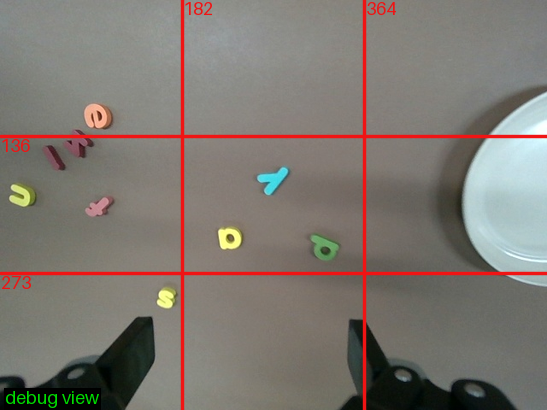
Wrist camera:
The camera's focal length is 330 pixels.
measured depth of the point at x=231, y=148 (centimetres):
35
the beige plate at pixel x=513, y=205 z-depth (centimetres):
33
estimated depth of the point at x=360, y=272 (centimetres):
38
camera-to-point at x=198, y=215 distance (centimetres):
38
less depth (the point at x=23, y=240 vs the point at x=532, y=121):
point at x=532, y=121
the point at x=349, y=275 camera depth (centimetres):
38
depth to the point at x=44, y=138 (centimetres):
37
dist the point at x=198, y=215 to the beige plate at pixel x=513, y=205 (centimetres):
33
